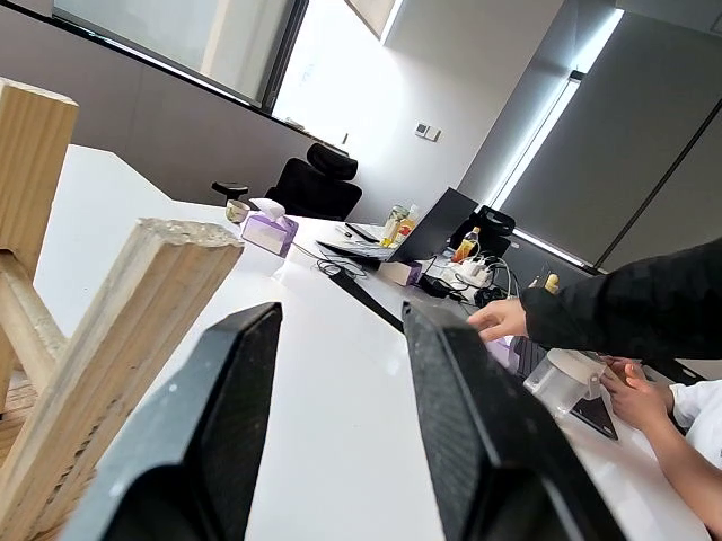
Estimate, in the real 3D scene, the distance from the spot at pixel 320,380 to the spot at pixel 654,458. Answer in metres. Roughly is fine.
about 0.75 m
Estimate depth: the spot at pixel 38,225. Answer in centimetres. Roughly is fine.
about 21 cm
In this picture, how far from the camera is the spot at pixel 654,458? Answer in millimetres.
about 701 mm
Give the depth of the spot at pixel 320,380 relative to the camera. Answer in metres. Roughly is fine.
about 0.45 m
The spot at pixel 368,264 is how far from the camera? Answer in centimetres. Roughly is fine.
about 100 cm
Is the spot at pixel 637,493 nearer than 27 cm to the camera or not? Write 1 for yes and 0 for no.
0
